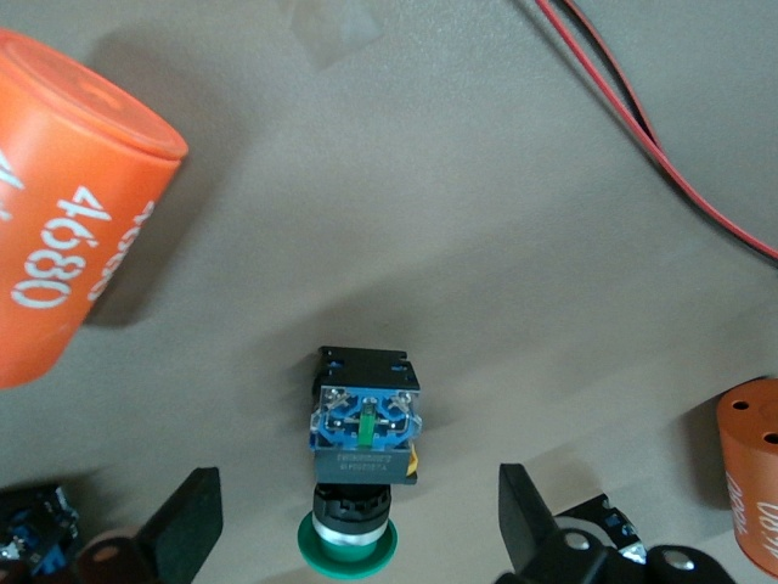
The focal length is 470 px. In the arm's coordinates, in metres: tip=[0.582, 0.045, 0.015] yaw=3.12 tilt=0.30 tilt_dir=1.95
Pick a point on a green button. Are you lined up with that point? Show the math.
Green button: pixel (361, 470)
Going straight down, the gripper lands at: (363, 475)
Gap right in the image ≈ -0.001 m
Gap up in the image ≈ 0.004 m
Image right, in the arm's axes = (cos(yaw), sin(yaw)) = (cos(3.12), sin(3.12)) = (-1.000, 0.022)
Image up, in the arm's axes = (-sin(yaw), cos(yaw)) = (-0.022, -1.000)
Move = gap right * image right + gap up * image up = -0.001 * (-1.000, 0.022) + 0.004 * (-0.022, -1.000) = (0.001, -0.004) m
Goal = tip + move = (0.582, 0.045) + (0.001, -0.004) = (0.583, 0.041) m
Distance to move = sqrt(0.001^2 + (-0.004)^2) = 0.004 m
Lined up (within 0.02 m)? 0.004 < 0.02, so yes
